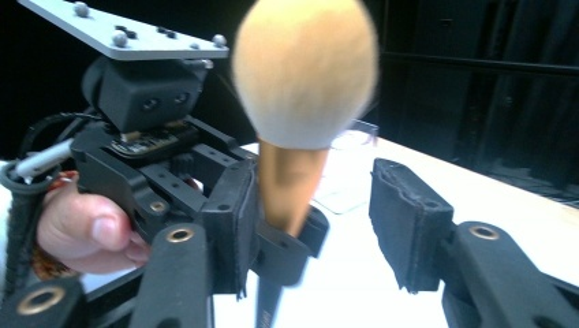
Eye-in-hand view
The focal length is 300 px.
Guess how far the spot at pixel column 216, row 257 is from the lens. [cm] Just the number. Answer: 7.0
What distance separates the spot at pixel column 342, row 258 from the spot at pixel column 223, row 250 (cm)? Just the number. Answer: 24.5
What's the depth of the spot at pixel column 295, row 194 in this frame (cm)? Just the number. Answer: 12.0
which one closer to camera, the spot at pixel column 298, row 19 or the spot at pixel column 342, row 258? Answer: spot at pixel column 298, row 19
What's the depth to the spot at pixel column 223, row 250 (cm)? Just the number. Answer: 7.0
how far away is the spot at pixel column 276, row 305 from the camera in this shot
[cm] Just the number. Answer: 14.8
